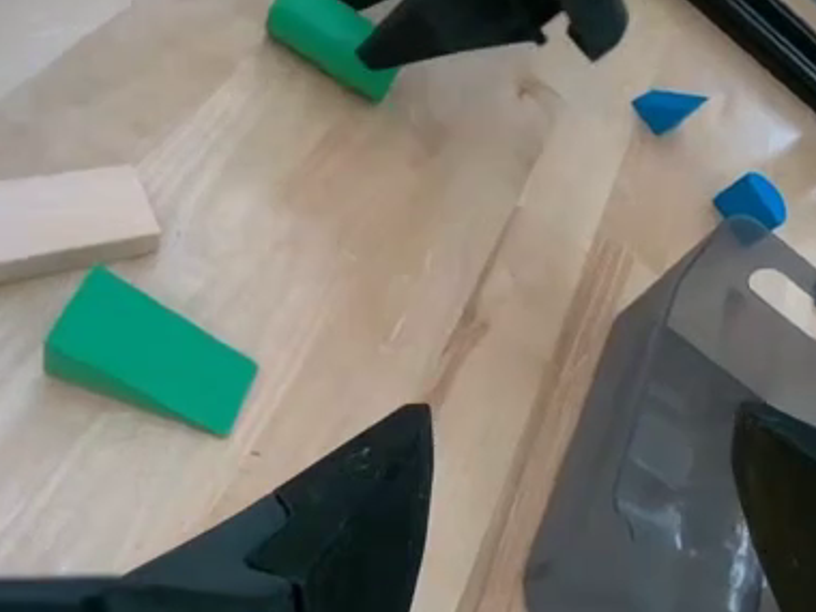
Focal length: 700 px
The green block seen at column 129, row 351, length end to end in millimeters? 63 mm.
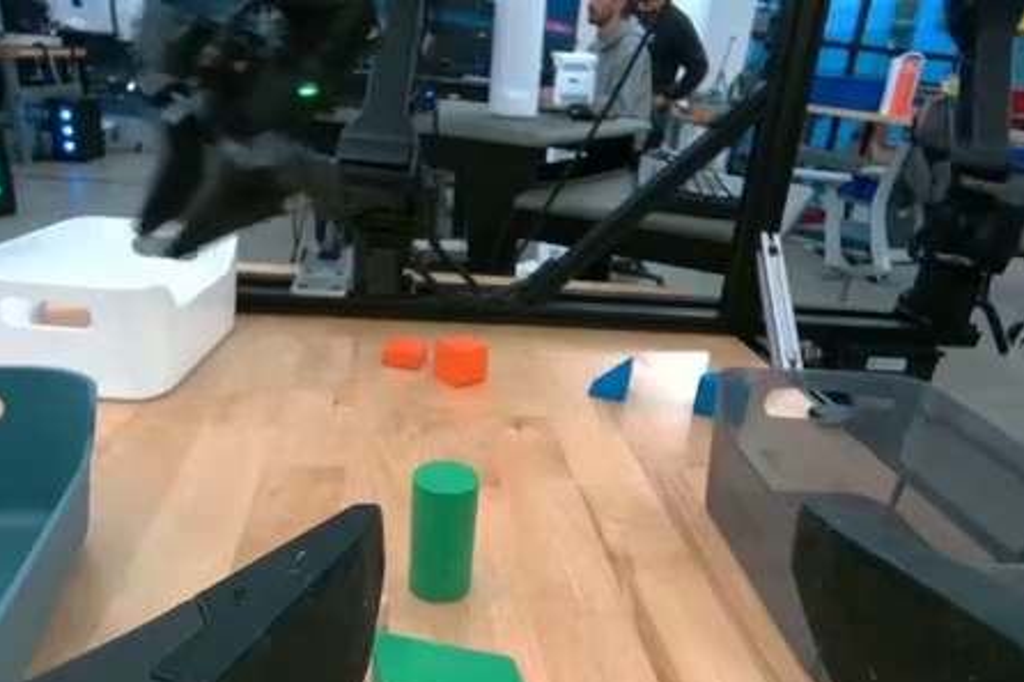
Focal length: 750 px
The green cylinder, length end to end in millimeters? 64 mm.
